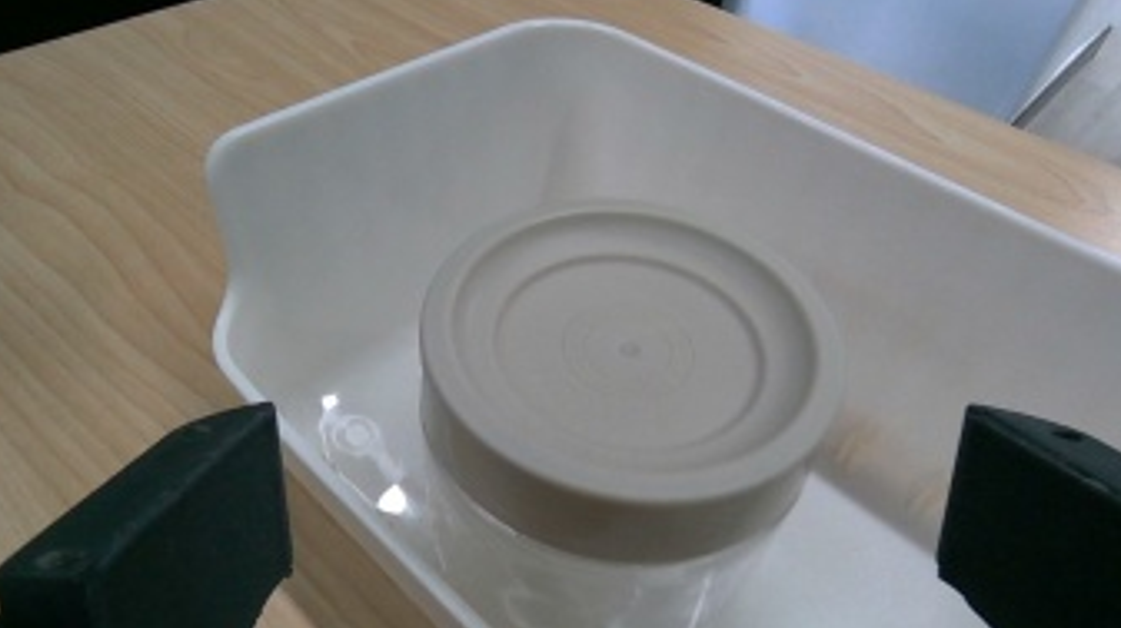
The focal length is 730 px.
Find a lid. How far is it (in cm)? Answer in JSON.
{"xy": [633, 370], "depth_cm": 13.6}
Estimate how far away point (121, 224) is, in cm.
28.8
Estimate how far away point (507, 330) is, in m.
0.139
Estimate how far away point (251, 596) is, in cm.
8.1
